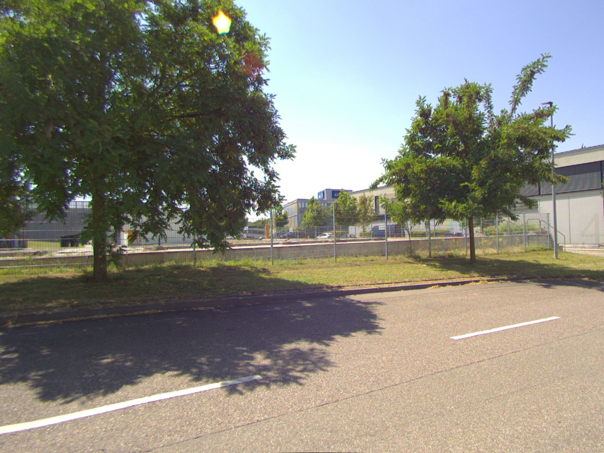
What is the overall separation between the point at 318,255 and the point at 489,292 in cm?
664

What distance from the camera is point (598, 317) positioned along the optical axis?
6.74 metres

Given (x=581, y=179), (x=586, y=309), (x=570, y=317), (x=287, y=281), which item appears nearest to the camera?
(x=570, y=317)

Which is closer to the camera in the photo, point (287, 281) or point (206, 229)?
point (206, 229)

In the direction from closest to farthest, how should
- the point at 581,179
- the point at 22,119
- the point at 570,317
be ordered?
the point at 22,119 → the point at 570,317 → the point at 581,179

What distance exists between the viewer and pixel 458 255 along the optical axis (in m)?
17.0

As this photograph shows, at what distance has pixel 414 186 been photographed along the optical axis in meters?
16.2

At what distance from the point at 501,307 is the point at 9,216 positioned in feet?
31.0

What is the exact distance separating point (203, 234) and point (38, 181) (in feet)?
11.4

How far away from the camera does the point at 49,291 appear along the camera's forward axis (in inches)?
305

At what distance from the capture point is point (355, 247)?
15660 millimetres

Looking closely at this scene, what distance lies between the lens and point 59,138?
6491 mm

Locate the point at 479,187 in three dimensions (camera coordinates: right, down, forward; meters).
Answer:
(6.33, -1.33, 12.96)

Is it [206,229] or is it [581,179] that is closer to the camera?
[206,229]

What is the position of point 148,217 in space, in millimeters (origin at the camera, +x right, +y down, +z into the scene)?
(-2874, -167, 7168)

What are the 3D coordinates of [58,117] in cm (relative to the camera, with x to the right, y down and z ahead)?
(-369, -158, 586)

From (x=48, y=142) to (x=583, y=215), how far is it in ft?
140

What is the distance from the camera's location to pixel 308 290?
8662mm

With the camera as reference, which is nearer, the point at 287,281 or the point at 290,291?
the point at 290,291

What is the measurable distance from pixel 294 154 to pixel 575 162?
38765 millimetres

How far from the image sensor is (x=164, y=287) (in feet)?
28.1

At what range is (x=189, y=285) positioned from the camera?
8.80m

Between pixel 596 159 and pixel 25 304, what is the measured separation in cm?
4350
